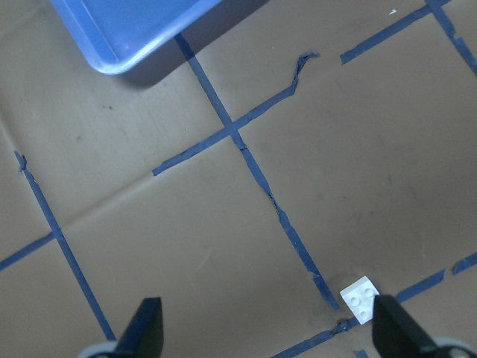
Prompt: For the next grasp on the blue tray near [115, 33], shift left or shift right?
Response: left

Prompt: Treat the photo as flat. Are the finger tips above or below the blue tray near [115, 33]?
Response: below

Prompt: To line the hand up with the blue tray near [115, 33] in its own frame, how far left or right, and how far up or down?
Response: left: 6.2 in, up: 8.0 in

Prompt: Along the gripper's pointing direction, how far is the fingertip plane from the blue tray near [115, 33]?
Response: 10.1 in

